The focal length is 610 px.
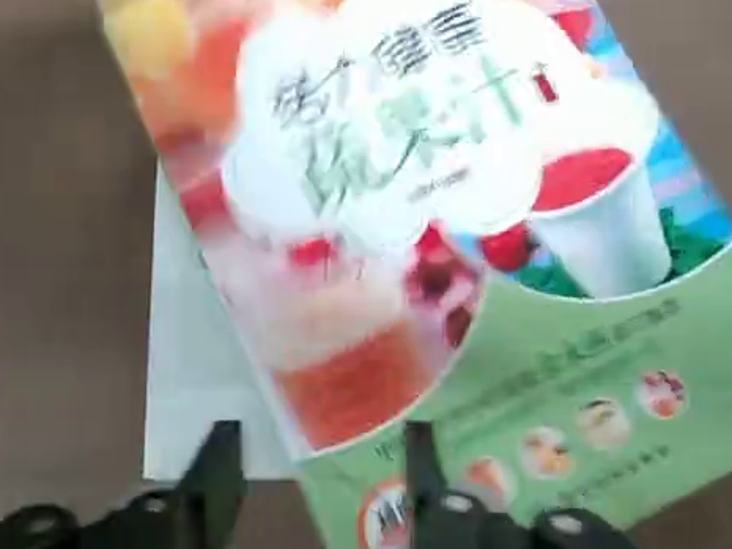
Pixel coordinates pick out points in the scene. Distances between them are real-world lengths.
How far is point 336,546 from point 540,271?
0.403 ft

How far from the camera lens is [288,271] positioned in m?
0.23

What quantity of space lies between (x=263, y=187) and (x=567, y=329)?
0.12 meters

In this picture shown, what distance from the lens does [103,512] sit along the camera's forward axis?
10.27 inches

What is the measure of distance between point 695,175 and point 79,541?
232 millimetres

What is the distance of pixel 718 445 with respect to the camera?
0.716 feet

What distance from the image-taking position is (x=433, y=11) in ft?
0.80

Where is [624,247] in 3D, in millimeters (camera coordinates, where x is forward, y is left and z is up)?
(226, -95, 10)

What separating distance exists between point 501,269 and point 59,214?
0.20 m

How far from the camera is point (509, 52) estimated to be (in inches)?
9.43

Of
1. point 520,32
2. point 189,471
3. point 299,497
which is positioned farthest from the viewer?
point 299,497

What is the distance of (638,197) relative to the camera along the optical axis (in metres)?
0.23

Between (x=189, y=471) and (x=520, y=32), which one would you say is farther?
(x=520, y=32)

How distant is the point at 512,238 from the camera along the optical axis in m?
0.23

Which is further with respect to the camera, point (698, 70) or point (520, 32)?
point (698, 70)

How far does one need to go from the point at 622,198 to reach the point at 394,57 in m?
0.10

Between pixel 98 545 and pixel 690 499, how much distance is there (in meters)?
0.25

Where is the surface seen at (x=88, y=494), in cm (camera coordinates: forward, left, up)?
(26.2, 11.9, -9.4)

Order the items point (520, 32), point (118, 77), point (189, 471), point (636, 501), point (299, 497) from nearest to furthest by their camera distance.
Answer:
point (189, 471) < point (636, 501) < point (520, 32) < point (299, 497) < point (118, 77)

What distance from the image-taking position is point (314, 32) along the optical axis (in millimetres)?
243

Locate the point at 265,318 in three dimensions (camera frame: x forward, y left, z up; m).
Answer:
(0.227, 0.037, -0.016)

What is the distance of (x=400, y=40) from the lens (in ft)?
0.79

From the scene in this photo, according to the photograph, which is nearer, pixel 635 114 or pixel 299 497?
pixel 635 114
